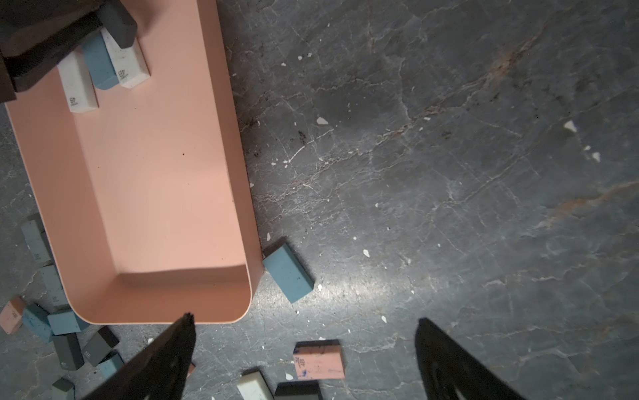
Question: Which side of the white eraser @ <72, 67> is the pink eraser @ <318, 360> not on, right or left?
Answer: Left

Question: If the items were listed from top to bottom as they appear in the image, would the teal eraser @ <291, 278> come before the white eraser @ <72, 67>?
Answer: No

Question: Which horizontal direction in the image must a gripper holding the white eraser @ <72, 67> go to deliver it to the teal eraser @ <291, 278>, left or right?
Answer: Right

